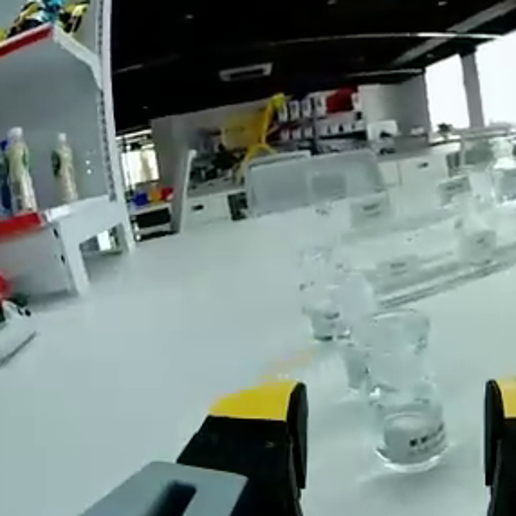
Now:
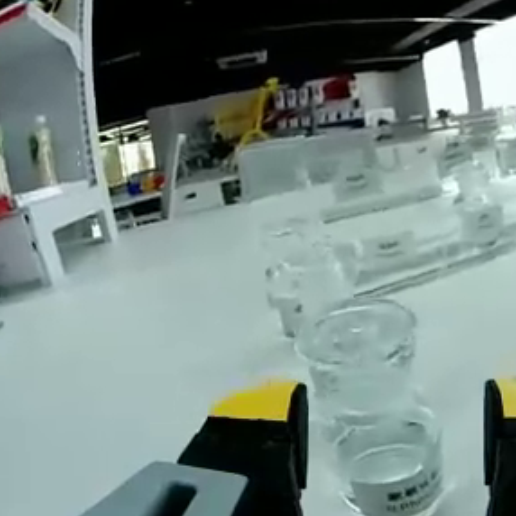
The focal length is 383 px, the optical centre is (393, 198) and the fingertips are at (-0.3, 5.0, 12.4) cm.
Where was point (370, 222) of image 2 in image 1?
[382, 246]
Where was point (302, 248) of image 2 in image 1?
[329, 270]
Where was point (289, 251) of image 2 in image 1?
[319, 272]
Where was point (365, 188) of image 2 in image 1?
[378, 216]
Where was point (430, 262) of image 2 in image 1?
[432, 279]
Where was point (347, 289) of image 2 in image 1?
[373, 303]
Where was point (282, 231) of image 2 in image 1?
[314, 257]
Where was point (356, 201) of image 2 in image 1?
[370, 227]
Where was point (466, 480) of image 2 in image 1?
[467, 440]
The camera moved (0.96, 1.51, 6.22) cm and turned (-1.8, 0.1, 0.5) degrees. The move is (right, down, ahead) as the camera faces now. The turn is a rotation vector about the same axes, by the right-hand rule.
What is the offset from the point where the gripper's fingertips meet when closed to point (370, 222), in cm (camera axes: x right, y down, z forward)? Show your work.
Match in image 1: (382, 246)
Lens distortion: small
With the camera's turn undone = (382, 246) rotated by (1.8, -0.1, -0.5) degrees = (382, 234)
Shift in x = 382 - 370 = 12 px
Pixels from centre = 382 - 393 = -11 px
Depth = (focal length * move right - pixels from centre * move ahead) / shift = (383 * 0.96 - (-11) * 6.22) / 12 = (367.68 - (-68.42)) / 12 = 436.1 / 12 = 36.3 cm
Right of the camera = (x - centre x) * depth / focal length = (370 - 393) * 36.3 / 383 = -2.2 cm
Down from the camera = (y - centre y) * depth / focal length = (222 - 198) * 36.3 / 383 = 2.3 cm
Offset = (right, down, depth) - fingertips = (-2.2, 2.3, 36.3) - (-0.3, 5.0, 12.4) = (-1.9, -2.7, 23.9) cm
Would closing now pinch that exact spot? no
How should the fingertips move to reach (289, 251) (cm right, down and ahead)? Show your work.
Match in image 1: (319, 272)
Lens distortion: small
With the camera's turn undone = (319, 272) rotated by (1.8, -0.1, -0.5) degrees = (319, 260)
Shift in x = 319 - 289 = 30 px
Pixels from centre = 319 - 393 = -74 px
Depth = (focal length * move right - pixels from centre * move ahead) / shift = (383 * 0.96 - (-74) * 6.22) / 30 = (367.68 - (-460.28)) / 30 = 827.96 / 30 = 27.6 cm
Right of the camera ~ -7.7 cm
Down from the camera ~ 4.0 cm
Offset = (right, down, depth) - fingertips = (-7.7, 4.0, 27.6) - (-0.3, 5.0, 12.4) = (-7.4, -1.0, 15.2) cm
Would closing now pinch that exact spot? no
